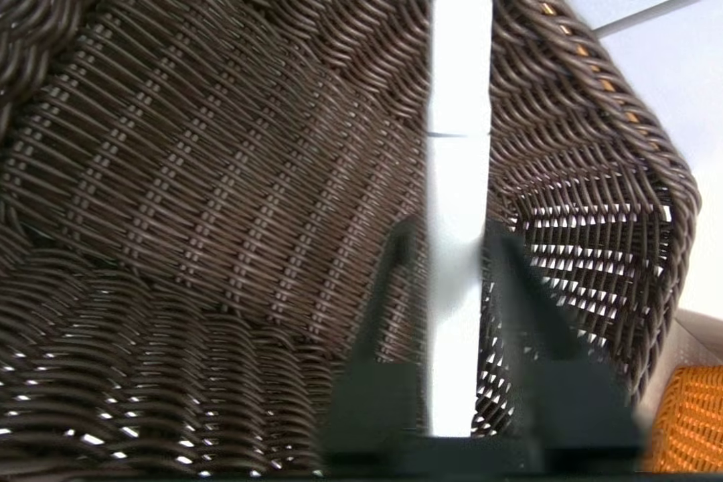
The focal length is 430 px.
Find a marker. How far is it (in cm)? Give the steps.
Location: (460, 100)
Opposite edges: (425, 217), (484, 218)
Size in the image = √((484 - 425)² + (218 - 217)²) = 59 px
Physical size ≈ 1.6 cm
Distance from the camera = focal length × physical size / size in the image = 430 × 1.6 / 59 = 11.7 cm
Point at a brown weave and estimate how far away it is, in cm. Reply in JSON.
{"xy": [189, 168], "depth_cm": 17.8}
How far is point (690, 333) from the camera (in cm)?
42.3
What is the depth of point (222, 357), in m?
0.159
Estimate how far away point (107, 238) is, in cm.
16.4
